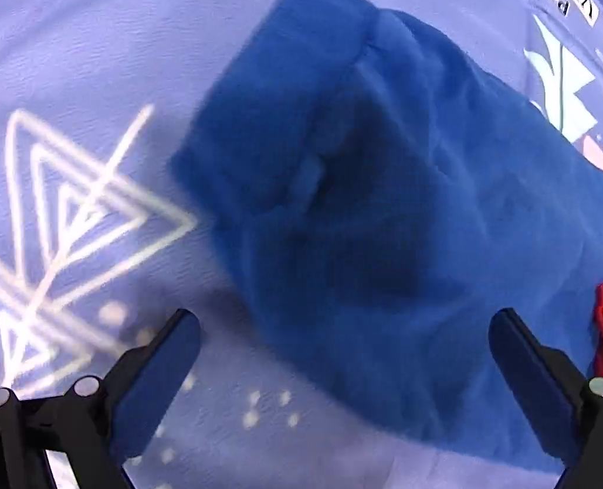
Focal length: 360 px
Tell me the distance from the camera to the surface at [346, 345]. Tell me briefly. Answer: Somewhere near 125 millimetres.
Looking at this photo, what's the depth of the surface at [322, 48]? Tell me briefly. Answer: Approximately 101 millimetres.
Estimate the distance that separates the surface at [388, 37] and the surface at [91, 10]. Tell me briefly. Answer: Around 133 millimetres.
